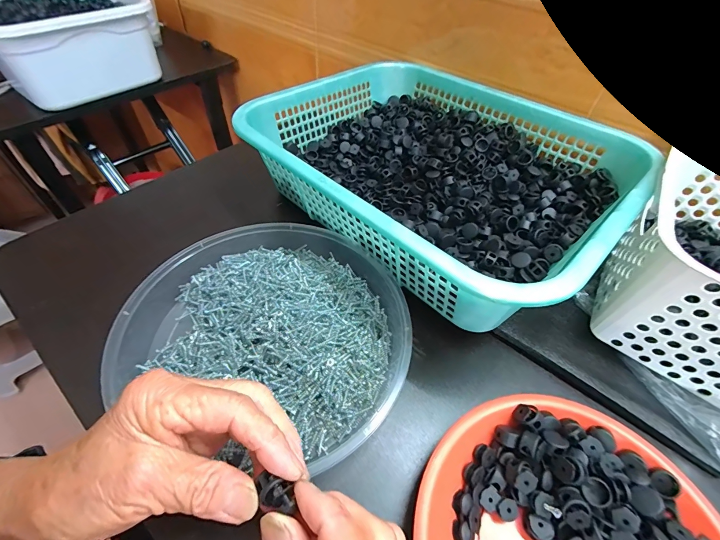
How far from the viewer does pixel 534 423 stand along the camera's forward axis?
0.24 metres

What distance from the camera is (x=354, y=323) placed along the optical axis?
11.99 inches

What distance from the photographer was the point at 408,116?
0.47 metres

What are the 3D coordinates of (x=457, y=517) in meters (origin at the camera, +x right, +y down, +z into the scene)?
(0.064, 0.164, 0.224)

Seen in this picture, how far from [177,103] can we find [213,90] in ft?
0.99

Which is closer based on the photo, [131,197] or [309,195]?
[309,195]

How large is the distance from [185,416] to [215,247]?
21.4 cm

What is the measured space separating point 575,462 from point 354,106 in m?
0.48

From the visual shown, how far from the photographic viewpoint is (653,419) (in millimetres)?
269

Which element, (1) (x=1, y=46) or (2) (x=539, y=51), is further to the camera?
(1) (x=1, y=46)

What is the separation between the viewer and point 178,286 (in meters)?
0.32

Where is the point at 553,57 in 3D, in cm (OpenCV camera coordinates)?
(22.2, -24.4, 38.9)

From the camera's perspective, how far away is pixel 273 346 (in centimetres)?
27.3

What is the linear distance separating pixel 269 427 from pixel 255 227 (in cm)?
23.2

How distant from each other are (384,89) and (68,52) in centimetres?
50.5

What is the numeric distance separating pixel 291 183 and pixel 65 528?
0.32m

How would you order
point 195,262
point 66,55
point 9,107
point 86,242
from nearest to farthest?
1. point 195,262
2. point 86,242
3. point 66,55
4. point 9,107

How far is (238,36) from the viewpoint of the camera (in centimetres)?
74.8

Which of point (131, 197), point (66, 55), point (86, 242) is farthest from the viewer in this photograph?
point (66, 55)

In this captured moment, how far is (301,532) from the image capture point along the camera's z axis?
158 mm

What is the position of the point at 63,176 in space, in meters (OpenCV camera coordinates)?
(-1.086, -0.343, 1.241)

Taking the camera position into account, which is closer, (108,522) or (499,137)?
(108,522)

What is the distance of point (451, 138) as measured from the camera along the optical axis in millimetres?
436
